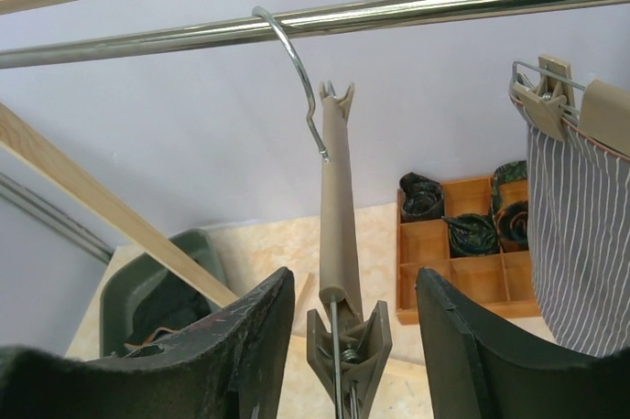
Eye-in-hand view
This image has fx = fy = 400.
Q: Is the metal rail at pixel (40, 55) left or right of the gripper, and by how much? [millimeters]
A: From here, 178 mm left.
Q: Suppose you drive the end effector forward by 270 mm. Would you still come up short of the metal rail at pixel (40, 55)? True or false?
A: false
